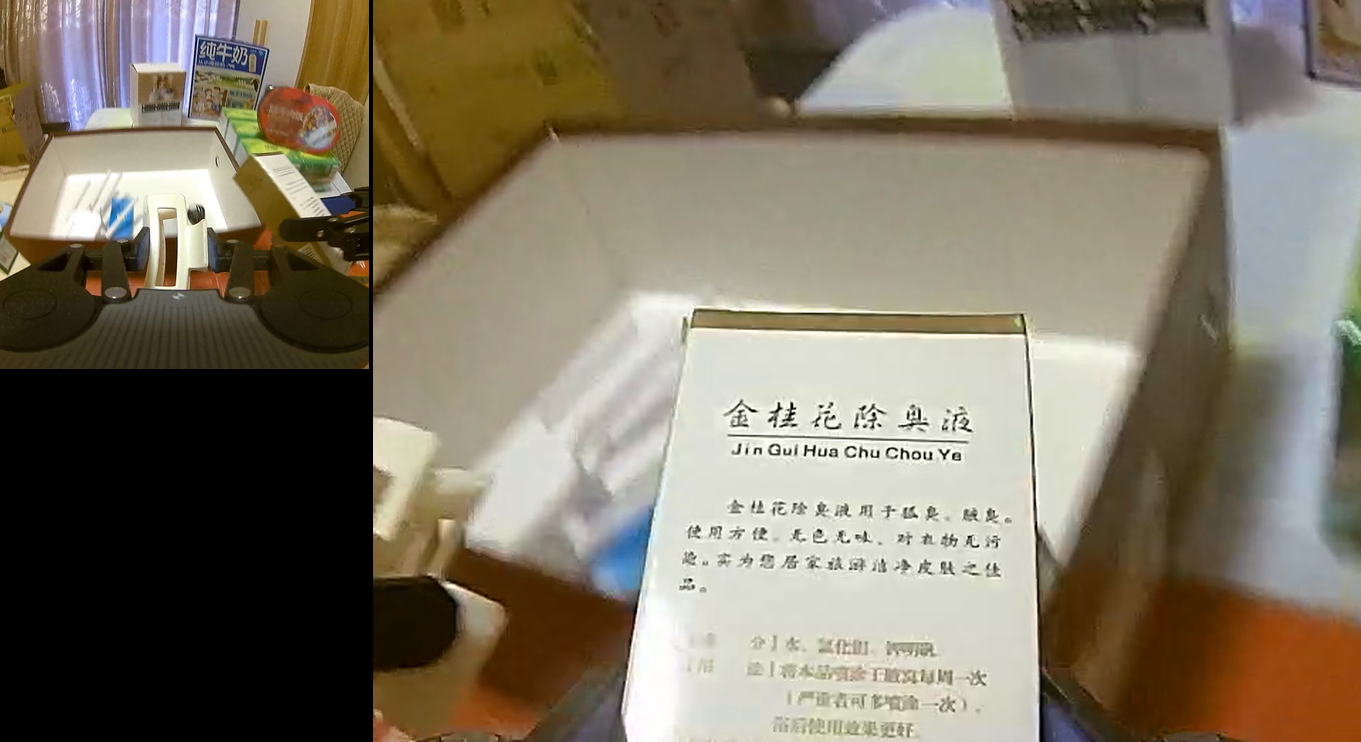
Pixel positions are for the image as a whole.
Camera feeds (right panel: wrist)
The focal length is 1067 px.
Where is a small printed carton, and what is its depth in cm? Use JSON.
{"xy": [831, 663], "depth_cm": 13.2}
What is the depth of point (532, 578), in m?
0.291
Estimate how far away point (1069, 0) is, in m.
0.537
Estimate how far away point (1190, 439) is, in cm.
36.8
